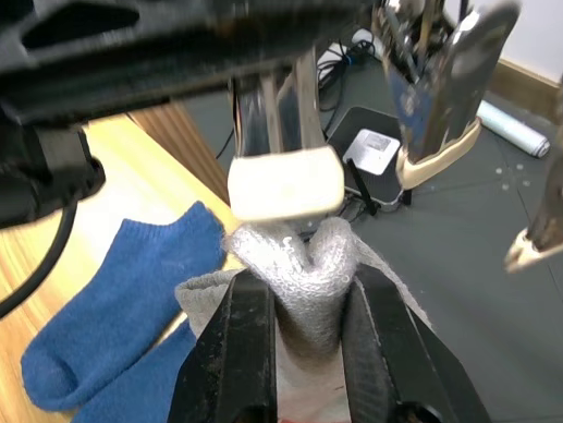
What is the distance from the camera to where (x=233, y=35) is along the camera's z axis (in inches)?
2.59

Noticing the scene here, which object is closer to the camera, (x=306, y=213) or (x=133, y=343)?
(x=306, y=213)

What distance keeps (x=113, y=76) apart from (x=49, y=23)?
0.012m

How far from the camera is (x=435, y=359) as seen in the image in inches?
2.60

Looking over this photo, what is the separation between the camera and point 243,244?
0.085m

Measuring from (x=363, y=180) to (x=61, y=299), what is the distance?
800 millimetres

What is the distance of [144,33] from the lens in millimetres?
64

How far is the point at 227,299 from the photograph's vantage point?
0.255 ft

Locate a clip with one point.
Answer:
[282, 182]

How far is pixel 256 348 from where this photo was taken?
66mm

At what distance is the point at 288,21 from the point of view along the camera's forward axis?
6.6 cm

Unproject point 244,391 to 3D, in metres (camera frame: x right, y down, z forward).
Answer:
(-0.005, 0.026, 0.060)

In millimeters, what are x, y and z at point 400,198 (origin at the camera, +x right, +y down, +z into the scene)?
(275, -27, 994)

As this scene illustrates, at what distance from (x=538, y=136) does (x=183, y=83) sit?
43.05 inches

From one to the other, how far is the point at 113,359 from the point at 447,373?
280 mm

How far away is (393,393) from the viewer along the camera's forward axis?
6.0 cm

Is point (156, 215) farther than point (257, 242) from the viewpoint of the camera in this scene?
Yes

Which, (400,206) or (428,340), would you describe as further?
(400,206)

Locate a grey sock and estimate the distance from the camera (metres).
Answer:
[307,267], 0.081 metres
